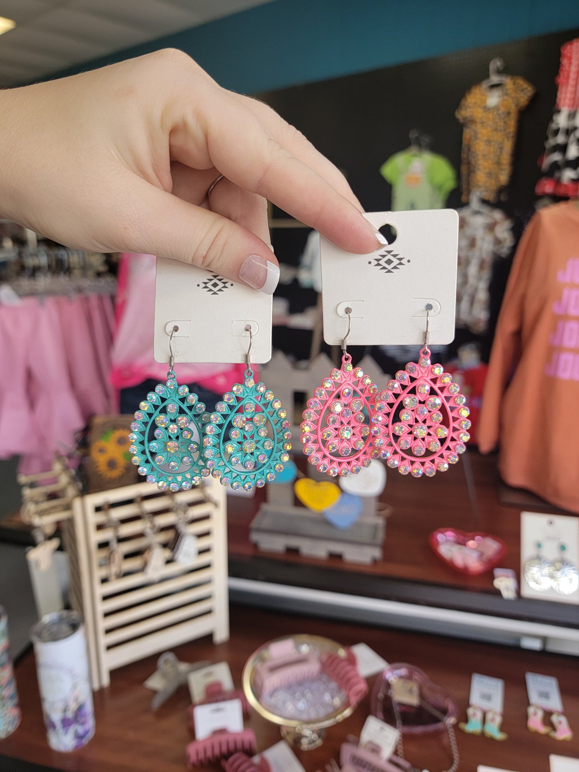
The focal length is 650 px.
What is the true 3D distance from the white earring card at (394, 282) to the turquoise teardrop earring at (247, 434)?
8.0 cm.
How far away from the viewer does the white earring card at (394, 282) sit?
23.9 cm.
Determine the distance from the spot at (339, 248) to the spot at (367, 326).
3.0 cm.
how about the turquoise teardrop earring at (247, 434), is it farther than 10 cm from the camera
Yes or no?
Yes.
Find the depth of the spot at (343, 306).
24.1 cm.
